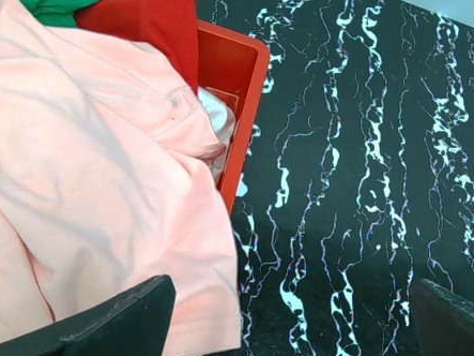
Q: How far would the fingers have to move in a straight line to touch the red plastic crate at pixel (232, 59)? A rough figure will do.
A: about 367 millimetres
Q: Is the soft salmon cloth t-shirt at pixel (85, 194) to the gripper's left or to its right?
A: left
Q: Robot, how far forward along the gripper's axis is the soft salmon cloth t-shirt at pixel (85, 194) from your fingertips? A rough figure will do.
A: about 121 millimetres
